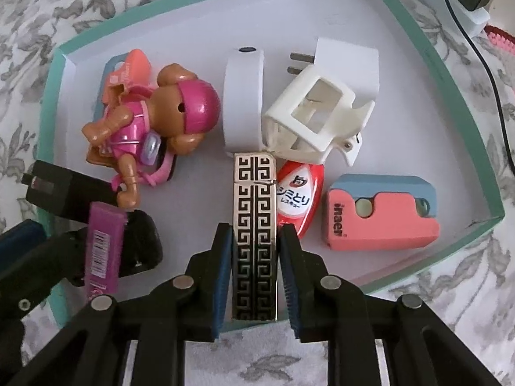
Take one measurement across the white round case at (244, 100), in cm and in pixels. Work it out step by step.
Physical size: about 2.0 cm
Endpoints: (222, 100), (263, 100)
Size in pixels = 263 - 222 = 41 px
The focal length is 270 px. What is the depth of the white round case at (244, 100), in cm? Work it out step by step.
Distance from the camera = focal length * physical size / size in pixels = 270 * 2.0 / 41 = 13.2 cm
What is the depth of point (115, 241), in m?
0.11
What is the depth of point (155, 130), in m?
0.14
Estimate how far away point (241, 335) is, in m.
0.14
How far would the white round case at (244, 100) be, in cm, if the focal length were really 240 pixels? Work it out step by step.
Distance from the camera = focal length * physical size / size in pixels = 240 * 2.0 / 41 = 11.7 cm
